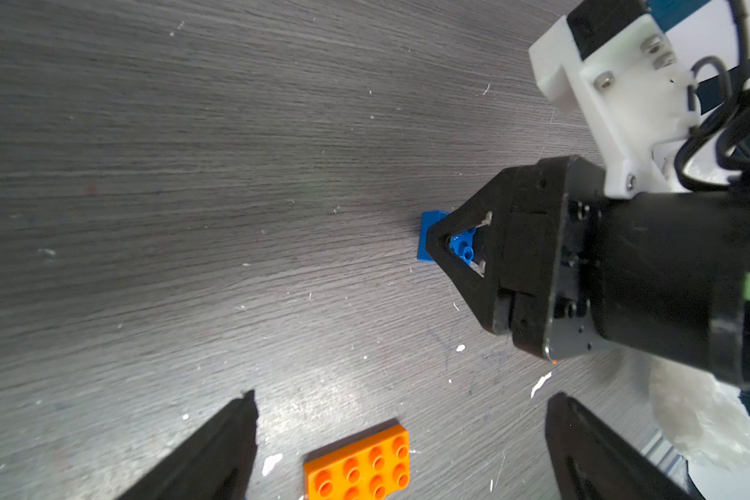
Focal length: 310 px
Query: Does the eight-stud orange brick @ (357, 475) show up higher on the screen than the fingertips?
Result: No
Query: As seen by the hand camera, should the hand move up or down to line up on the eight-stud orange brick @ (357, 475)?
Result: Down
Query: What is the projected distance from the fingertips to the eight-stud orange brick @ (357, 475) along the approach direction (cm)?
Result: 3.9 cm
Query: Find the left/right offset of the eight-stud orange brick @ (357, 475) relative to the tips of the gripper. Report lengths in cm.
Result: 2.1 cm left
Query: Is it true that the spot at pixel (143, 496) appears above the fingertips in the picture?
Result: No
